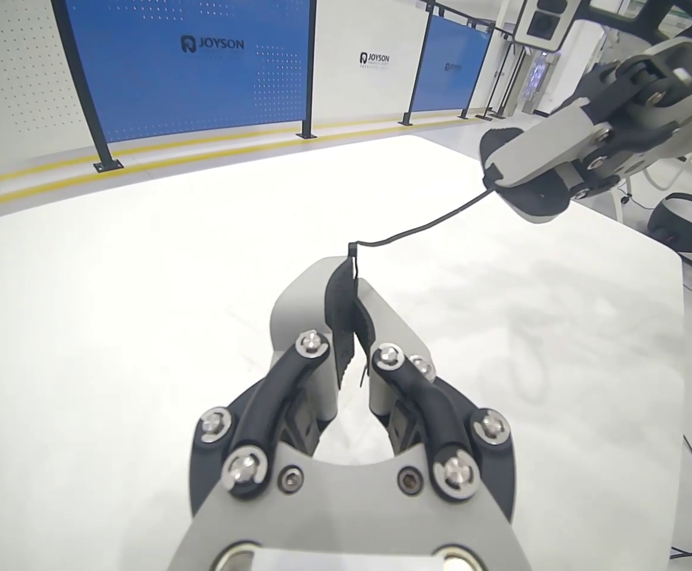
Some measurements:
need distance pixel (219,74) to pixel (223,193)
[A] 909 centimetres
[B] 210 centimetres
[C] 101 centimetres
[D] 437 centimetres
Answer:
B
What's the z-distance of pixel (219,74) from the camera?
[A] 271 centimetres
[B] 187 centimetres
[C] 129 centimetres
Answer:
B
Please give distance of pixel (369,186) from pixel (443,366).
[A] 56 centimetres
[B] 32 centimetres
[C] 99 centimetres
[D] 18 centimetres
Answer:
B
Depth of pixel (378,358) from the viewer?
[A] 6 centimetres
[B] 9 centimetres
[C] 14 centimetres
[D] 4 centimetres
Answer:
B
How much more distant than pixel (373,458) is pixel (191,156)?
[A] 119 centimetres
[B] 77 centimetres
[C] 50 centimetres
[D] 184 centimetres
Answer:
D
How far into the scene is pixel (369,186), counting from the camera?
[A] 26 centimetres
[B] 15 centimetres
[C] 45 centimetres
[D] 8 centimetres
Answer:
C
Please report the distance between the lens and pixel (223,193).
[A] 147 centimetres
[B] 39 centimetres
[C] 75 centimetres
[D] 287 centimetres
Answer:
B
